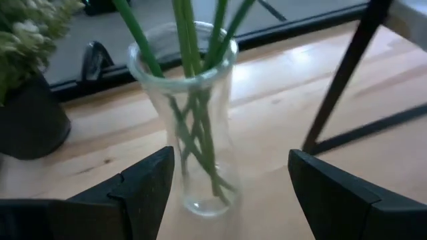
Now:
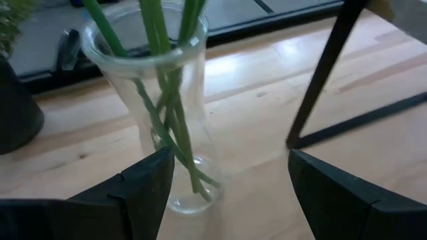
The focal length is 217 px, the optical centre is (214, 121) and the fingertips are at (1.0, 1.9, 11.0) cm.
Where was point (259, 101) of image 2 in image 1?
[275, 108]
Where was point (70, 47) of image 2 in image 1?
[93, 58]
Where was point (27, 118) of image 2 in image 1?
[57, 125]
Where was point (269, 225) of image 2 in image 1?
[285, 228]
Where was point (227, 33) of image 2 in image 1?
[242, 41]
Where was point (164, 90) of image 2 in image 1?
[194, 105]
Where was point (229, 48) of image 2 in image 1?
[243, 56]
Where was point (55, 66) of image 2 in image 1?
[81, 76]
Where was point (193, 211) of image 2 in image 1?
[212, 214]
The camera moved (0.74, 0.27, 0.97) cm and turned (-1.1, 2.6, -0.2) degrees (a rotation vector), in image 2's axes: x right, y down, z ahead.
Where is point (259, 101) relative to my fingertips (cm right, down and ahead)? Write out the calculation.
In image 1: (275, 108)
Lens distortion: small
Corrected for the turn = (275, 108) rotated by (1.1, -2.6, 0.2) degrees = (265, 104)
Disparity in x = 265 - 259 = 6 px, too small to triangulate
Depth by eye ≈ 24.4 cm
Right of the camera = (x - centre x) × depth / focal length = (259 - 214) × 24.4 / 217 = 5.1 cm
Down from the camera = (y - centre y) × depth / focal length = (101 - 121) × 24.4 / 217 = -2.2 cm
From the fingertips = (right, down, depth) - fingertips = (5.1, -2.2, 24.4) - (1.0, 1.9, 11.0) = (4.1, -4.1, 13.4) cm
Between the fingers? no
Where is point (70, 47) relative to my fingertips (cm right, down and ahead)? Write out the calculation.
In image 1: (93, 58)
Lens distortion: small, but the shift is too small to rely on once the turn is undone
Depth by eye ≈ 26.4 cm
Right of the camera ≈ -17.8 cm
Down from the camera ≈ -9.2 cm
From the fingertips = (right, down, depth) - fingertips = (-17.8, -9.2, 26.4) - (1.0, 1.9, 11.0) = (-18.8, -11.1, 15.4) cm
Between the fingers? no
